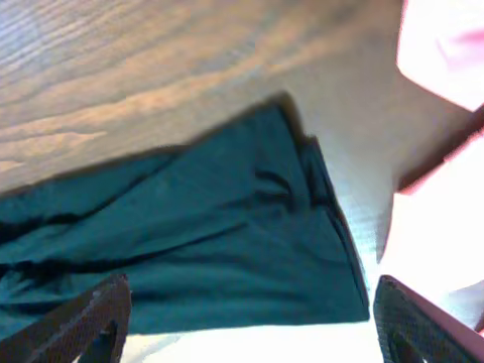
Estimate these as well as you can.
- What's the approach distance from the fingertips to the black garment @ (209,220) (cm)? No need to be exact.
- Approximately 15 centimeters.
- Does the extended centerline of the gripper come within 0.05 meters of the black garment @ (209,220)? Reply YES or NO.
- NO.
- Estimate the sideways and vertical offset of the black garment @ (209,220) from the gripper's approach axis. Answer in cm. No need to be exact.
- Left 3 centimeters and down 6 centimeters.
